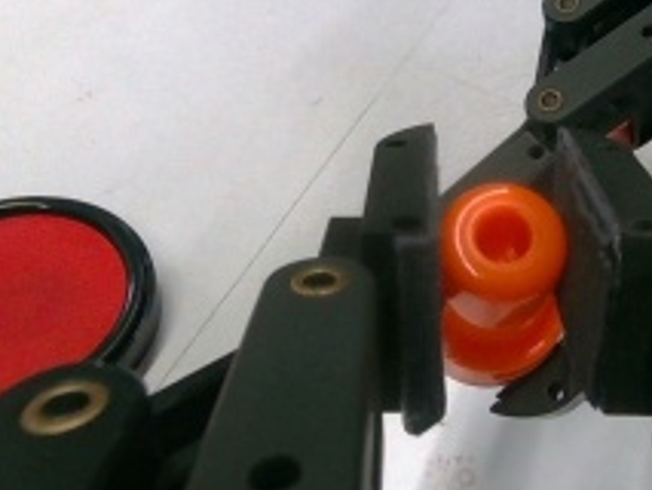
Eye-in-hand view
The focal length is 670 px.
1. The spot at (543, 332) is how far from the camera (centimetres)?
10.1 centimetres
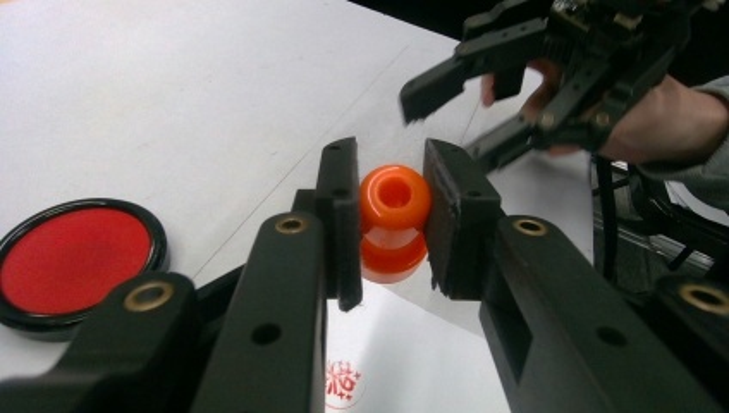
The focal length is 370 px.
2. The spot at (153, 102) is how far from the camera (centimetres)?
26.0 centimetres
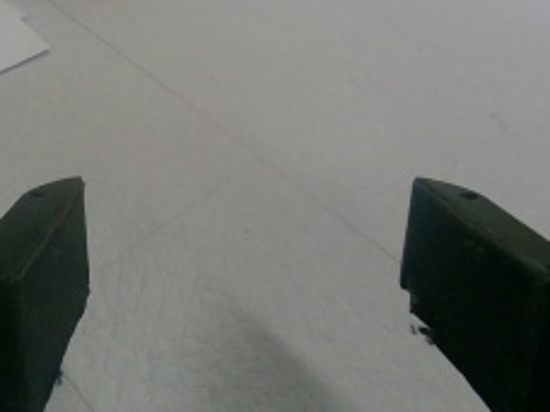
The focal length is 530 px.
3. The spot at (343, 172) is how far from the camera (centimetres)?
18.4 centimetres
